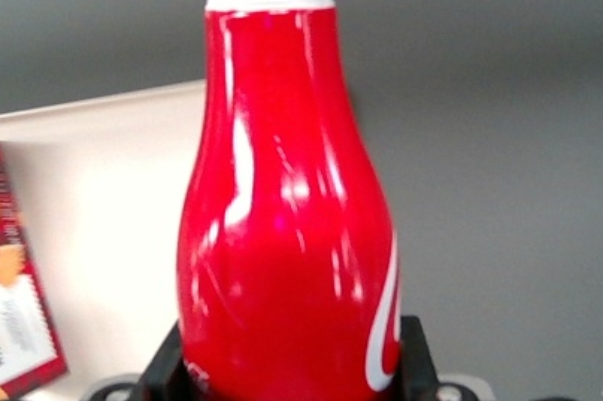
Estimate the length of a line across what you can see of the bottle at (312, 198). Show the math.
True size ≈ 4.1 cm
Endpoints: (186, 202), (384, 196)
Apparent size = √((384 − 186)² + (202 − 196)²) = 198 px
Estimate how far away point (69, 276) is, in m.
0.487
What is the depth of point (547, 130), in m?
0.427
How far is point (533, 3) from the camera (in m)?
0.433
